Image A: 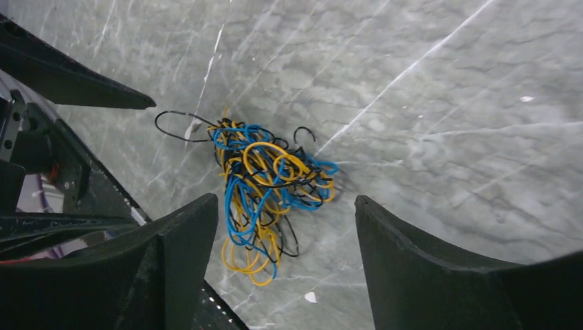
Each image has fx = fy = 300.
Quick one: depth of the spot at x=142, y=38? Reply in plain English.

303 millimetres or so.

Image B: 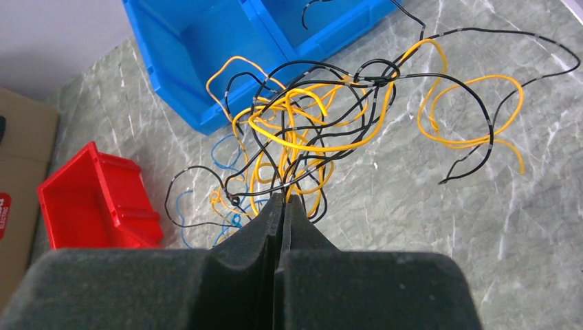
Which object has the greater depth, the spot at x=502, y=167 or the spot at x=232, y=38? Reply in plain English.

Probably the spot at x=232, y=38.

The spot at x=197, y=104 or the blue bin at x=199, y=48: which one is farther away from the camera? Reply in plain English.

It's the blue bin at x=199, y=48.

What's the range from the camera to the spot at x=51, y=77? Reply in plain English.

It's roughly 586 millimetres from the lens.

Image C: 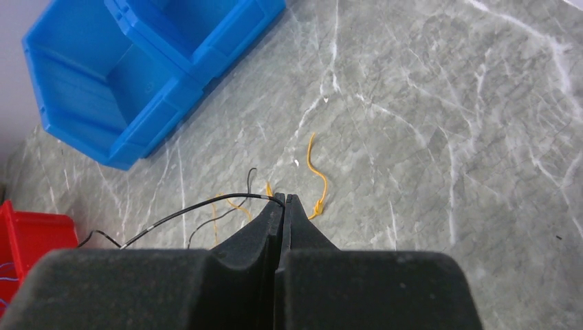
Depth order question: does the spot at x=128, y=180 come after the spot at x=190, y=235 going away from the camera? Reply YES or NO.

YES

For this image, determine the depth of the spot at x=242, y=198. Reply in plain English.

Roughly 324 millimetres.

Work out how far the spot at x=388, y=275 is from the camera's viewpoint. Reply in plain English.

Its depth is about 31 millimetres.

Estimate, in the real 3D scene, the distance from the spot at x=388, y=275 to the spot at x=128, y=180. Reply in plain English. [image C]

Best guess: 456 millimetres.

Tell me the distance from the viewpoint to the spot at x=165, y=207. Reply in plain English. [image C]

It's 371 millimetres away.

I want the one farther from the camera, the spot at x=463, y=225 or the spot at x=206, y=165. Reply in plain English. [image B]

Farther: the spot at x=206, y=165

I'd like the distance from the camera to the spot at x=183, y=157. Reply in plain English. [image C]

380 millimetres.

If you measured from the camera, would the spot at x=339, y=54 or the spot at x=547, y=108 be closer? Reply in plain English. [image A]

It looks like the spot at x=547, y=108 is nearer.

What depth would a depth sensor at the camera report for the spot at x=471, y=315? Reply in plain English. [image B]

It's roughly 29 millimetres from the lens.

